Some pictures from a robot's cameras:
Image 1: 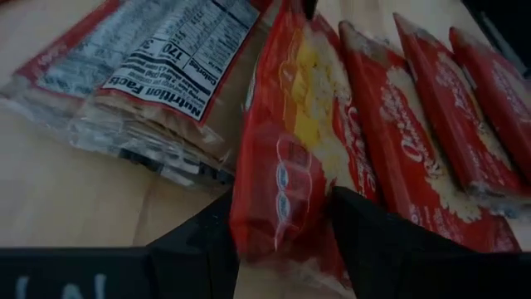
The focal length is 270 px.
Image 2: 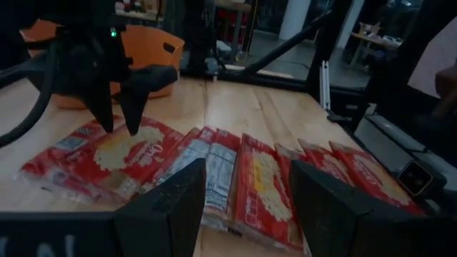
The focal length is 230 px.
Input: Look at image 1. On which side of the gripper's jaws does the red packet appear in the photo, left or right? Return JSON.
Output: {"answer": "right"}
